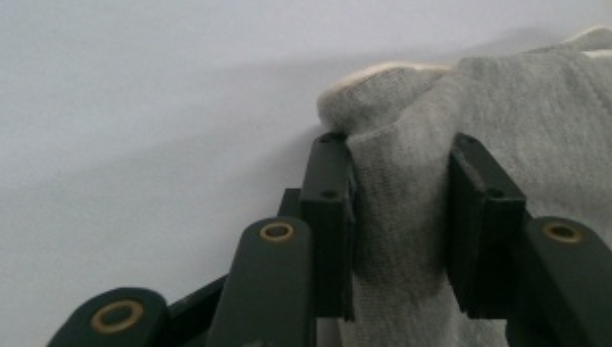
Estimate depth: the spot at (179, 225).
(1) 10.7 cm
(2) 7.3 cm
1
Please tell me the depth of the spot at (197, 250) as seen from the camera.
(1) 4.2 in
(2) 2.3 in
1
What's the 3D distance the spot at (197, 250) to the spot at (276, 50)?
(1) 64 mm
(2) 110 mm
1
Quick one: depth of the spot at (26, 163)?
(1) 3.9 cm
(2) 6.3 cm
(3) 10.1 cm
3
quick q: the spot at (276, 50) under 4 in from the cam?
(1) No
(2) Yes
1
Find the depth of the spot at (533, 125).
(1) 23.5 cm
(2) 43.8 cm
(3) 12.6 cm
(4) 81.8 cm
3
